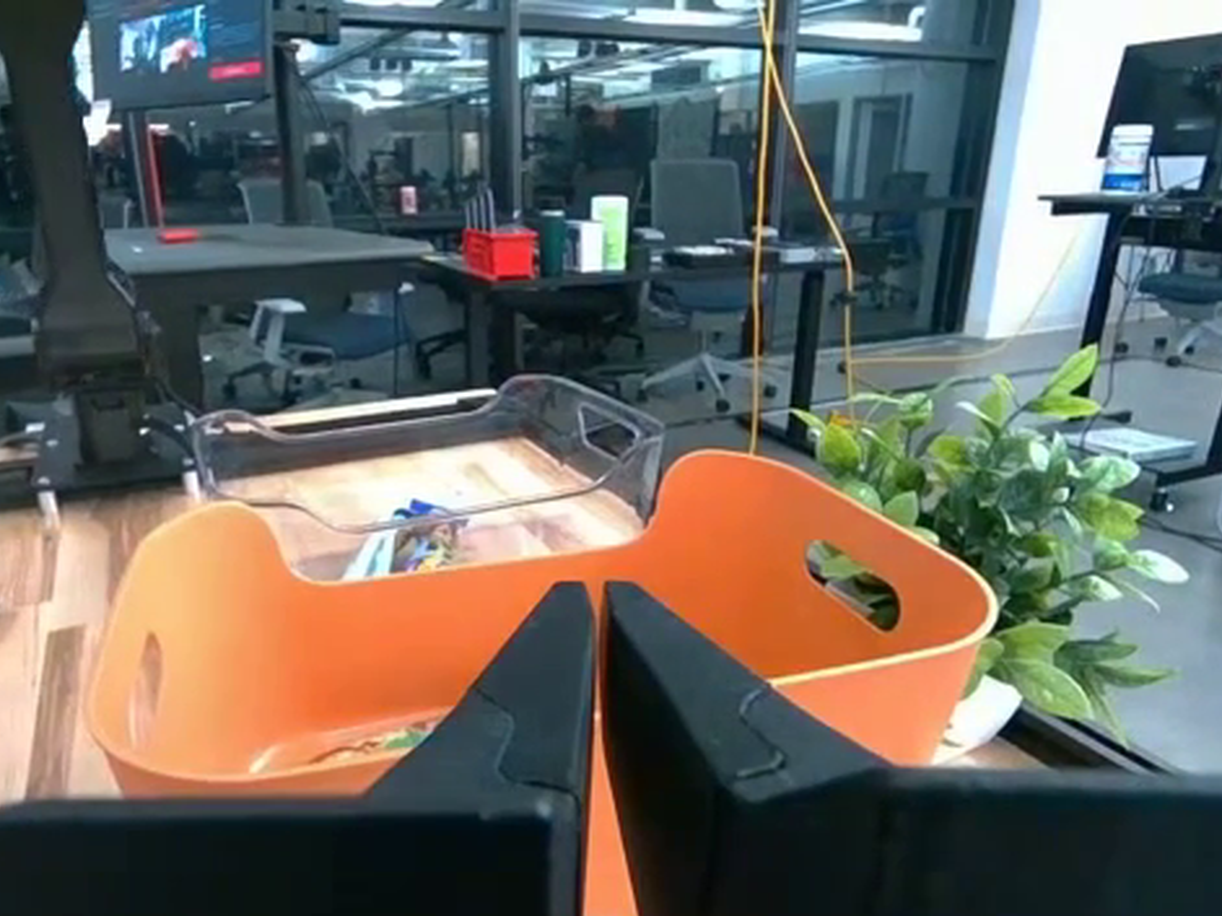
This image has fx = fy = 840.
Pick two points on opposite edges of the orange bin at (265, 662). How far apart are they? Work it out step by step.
Actual span ≈ 27.9 cm
Opposite edges: (105, 645), (991, 597)
Span in the image = sqrt((991 - 105)^2 + (645 - 597)^2) = 887 px
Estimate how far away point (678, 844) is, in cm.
6.8
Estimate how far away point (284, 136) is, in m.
1.576
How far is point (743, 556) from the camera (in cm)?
39.9
